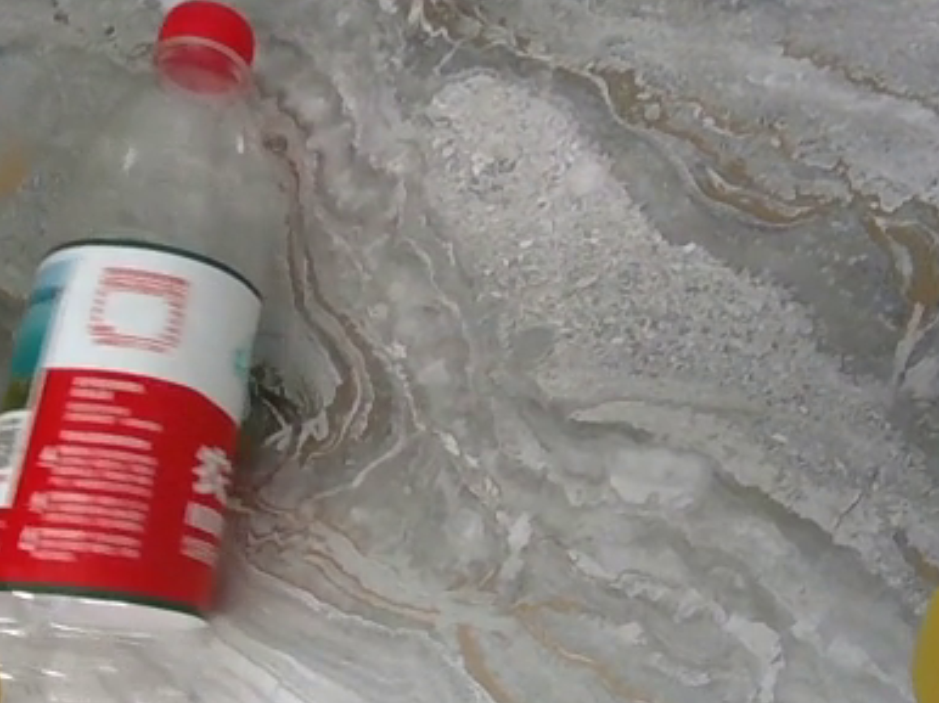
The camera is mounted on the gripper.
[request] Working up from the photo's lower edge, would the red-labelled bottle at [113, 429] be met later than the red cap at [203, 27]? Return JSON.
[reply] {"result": "no"}
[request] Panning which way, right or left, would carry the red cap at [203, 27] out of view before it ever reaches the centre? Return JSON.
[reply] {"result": "right"}
